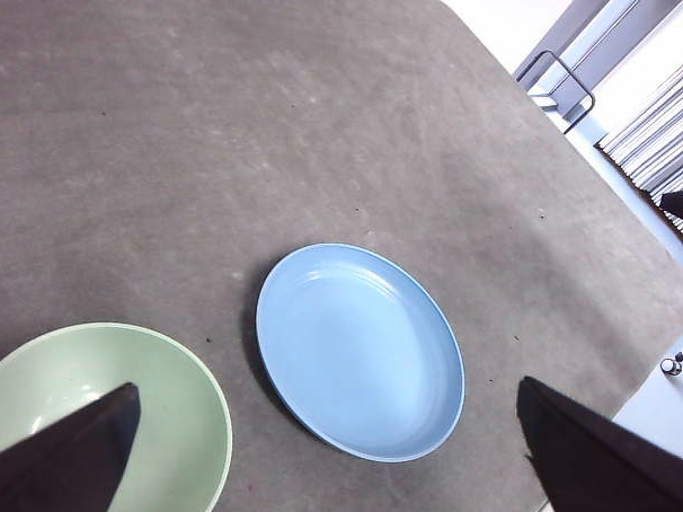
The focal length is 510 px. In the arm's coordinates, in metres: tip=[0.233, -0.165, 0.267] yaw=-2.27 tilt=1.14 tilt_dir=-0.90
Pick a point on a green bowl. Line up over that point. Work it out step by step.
Green bowl: pixel (68, 367)
Where the gripper would land: below the image
Gap right in the image ≈ -0.082 m
Gap up in the image ≈ 0.106 m
Image right, in the arm's axes = (cos(yaw), sin(yaw)) = (cos(-2.27), sin(-2.27)) = (-0.644, -0.765)
Image up, in the arm's axes = (-sin(yaw), cos(yaw)) = (0.765, -0.644)
Move = gap right × image right + gap up × image up = -0.082 × (-0.644, -0.765) + 0.106 × (0.765, -0.644) = (0.134, -0.006) m
New position = tip + move = (0.233, -0.165) + (0.134, -0.006) = (0.367, -0.171) m
Length of the move = √(0.134² + (-0.006)²) = 0.134 m
Lined up already (within 0.02 m)? 0.134 ≥ 0.02, so no
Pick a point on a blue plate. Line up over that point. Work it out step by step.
Blue plate: pixel (358, 346)
Where the gripper would land: below the image
Gap right in the image ≈ 0.130 m
Gap up in the image ≈ 0.196 m
Image right, in the arm's axes = (cos(yaw), sin(yaw)) = (cos(-2.27), sin(-2.27)) = (-0.644, -0.765)
Image up, in the arm's axes = (-sin(yaw), cos(yaw)) = (0.765, -0.644)
Move = gap right × image right + gap up × image up = 0.130 × (-0.644, -0.765) + 0.196 × (0.765, -0.644) = (0.066, -0.226) m
New position = tip + move = (0.233, -0.165) + (0.066, -0.226) = (0.299, -0.391) m
Length of the move = √(0.066² + (-0.226)²) = 0.235 m
Lined up already (within 0.02 m)? 0.235 ≥ 0.02, so no
